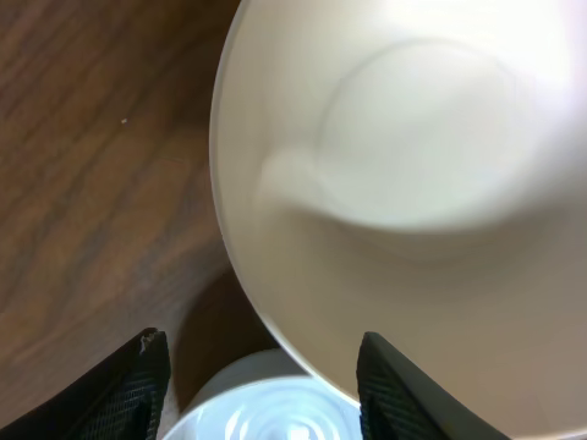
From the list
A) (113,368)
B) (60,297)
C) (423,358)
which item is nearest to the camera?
(113,368)

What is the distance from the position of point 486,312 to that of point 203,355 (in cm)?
12.0

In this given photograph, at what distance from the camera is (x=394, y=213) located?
0.179 meters

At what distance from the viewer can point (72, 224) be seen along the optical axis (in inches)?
6.47

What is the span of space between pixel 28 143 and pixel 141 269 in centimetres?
7.2

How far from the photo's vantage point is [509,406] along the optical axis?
129mm

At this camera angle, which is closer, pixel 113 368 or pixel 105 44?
pixel 113 368

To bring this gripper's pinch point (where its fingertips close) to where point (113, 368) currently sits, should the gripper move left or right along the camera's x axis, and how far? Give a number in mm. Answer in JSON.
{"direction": "left", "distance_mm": 27}

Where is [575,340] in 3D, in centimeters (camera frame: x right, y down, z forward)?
(9.5, 4.1, 14.3)

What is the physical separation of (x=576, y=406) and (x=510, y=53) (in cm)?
13.6

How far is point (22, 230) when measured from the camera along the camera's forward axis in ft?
0.533

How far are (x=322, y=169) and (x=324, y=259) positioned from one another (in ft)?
0.127

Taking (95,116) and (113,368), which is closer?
(113,368)

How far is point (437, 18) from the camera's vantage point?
16.9 centimetres

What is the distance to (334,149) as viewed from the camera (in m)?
0.172

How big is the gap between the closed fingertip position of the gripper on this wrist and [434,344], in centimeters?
8.4

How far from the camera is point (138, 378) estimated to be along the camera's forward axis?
81mm

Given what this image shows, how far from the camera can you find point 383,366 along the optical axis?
3.05 inches

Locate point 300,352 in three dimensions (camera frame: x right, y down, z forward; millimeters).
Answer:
(2, 37, 110)

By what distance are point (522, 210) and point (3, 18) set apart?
9.20 inches

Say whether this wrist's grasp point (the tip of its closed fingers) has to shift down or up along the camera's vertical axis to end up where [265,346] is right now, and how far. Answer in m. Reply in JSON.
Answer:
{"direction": "down", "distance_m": 0.023}

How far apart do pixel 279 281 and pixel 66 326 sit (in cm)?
11.0

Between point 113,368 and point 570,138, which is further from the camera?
point 570,138

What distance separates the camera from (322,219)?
0.170 m

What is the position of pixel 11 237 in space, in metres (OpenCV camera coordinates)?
(-0.123, 0.008, 0.162)

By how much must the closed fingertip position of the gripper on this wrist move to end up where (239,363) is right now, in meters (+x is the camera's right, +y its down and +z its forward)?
(-0.016, 0.031, 0.084)

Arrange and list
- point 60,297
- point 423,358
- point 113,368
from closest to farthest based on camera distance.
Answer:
point 113,368
point 423,358
point 60,297
